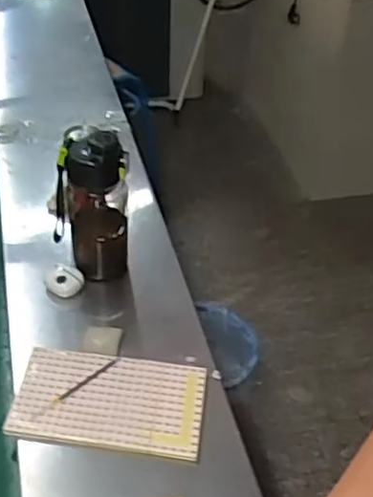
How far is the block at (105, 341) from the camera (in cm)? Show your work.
Opposite edges: (82, 341), (121, 341)
True span ≈ 4.9 cm
Span in the image = 121 - 82 = 39 px
Focal length ≈ 660 px
Depth = focal length · true span / span in the image = 660 · 4.9 / 39 = 82.9 cm
